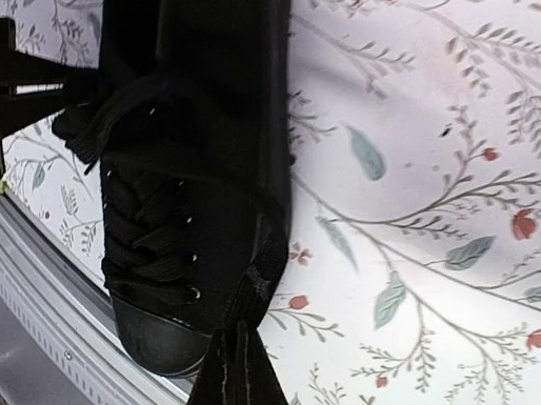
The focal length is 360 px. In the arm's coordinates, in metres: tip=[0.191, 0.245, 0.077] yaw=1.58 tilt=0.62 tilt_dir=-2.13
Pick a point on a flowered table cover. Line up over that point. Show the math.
Flowered table cover: at (421, 301)
Spot straight below the gripper: (319, 257)
Gap right in the image ≈ 0.049 m
Gap up in the image ≈ -0.015 m
Image right, in the arm's axes = (cos(yaw), sin(yaw)) = (cos(1.58), sin(1.58)) = (-0.009, 1.000)
Image up, in the arm's axes = (-sin(yaw), cos(yaw)) = (-1.000, -0.009)
Move = gap right × image right + gap up × image up = 0.049 × (-0.009, 1.000) + (-0.015) × (-1.000, -0.009) = (0.015, 0.049) m
Goal = tip + move = (0.191, 0.245) + (0.015, 0.049) = (0.206, 0.294) m
Distance to move = √(0.015² + 0.049²) = 0.051 m
Lined up before the move (within 0.02 m)? 0.051 ≥ 0.02, so no
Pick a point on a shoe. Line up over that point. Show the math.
Shoe: at (180, 120)
Spot straight below the gripper: (319, 257)
Gap right in the image ≈ -0.035 m
Gap up in the image ≈ 0.062 m
Image right, in the arm's axes = (cos(yaw), sin(yaw)) = (cos(1.58), sin(1.58)) = (-0.009, 1.000)
Image up, in the arm's axes = (-sin(yaw), cos(yaw)) = (-1.000, -0.009)
Move = gap right × image right + gap up × image up = -0.035 × (-0.009, 1.000) + 0.062 × (-1.000, -0.009) = (-0.062, -0.036) m
Goal = tip + move = (0.191, 0.245) + (-0.062, -0.036) = (0.129, 0.209) m
Distance to move = √((-0.062)² + (-0.036)²) = 0.072 m
Lined up before the move (within 0.02 m)? 0.072 ≥ 0.02, so no
